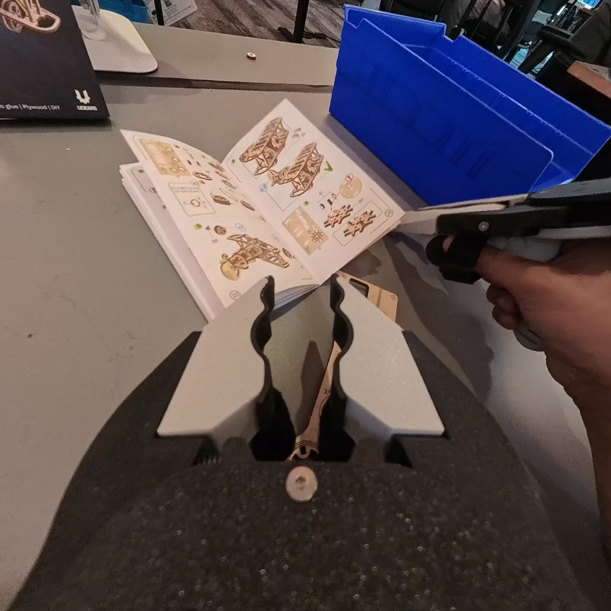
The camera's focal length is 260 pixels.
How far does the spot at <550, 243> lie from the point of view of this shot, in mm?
approx. 164 mm
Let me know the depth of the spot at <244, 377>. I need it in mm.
approx. 76 mm
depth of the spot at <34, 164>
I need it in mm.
approx. 203 mm
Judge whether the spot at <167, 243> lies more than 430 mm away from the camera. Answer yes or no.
no
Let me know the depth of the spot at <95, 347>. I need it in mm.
approx. 149 mm
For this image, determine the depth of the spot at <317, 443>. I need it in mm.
approx. 150 mm
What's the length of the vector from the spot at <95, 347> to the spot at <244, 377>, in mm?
approx. 127 mm
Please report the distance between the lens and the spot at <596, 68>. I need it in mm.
approx. 1025 mm
